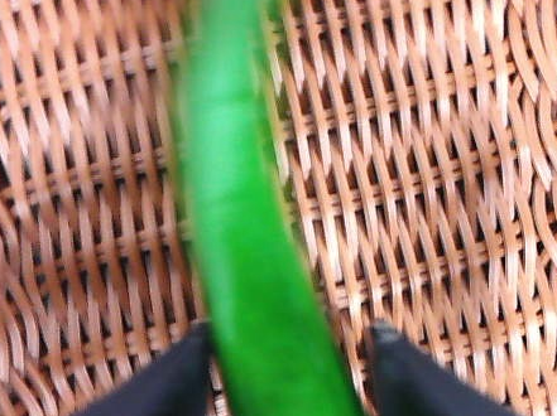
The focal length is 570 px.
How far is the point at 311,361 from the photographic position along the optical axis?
0.394 ft

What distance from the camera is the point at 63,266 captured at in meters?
0.155

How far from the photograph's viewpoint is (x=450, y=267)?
0.155m

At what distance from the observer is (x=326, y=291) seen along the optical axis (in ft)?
0.503

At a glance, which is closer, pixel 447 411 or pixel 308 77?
pixel 447 411

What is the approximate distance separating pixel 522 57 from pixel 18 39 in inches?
5.25

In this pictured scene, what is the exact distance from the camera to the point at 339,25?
0.503 feet

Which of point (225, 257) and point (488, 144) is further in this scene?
point (488, 144)

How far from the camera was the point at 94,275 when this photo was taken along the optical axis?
0.154 m

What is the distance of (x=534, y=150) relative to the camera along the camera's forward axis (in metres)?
0.155

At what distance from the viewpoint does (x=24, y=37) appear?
153 millimetres

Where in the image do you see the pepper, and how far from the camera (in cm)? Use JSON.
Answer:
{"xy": [251, 298], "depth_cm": 12.4}

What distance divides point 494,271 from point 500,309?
11mm

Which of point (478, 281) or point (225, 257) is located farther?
point (478, 281)

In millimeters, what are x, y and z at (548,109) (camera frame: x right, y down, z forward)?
(73, -27, 156)

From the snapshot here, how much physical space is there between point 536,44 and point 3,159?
0.475 ft

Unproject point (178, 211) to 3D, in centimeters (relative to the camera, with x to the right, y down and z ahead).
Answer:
(-2.7, 0.1, 15.4)

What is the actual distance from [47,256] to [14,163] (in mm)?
26
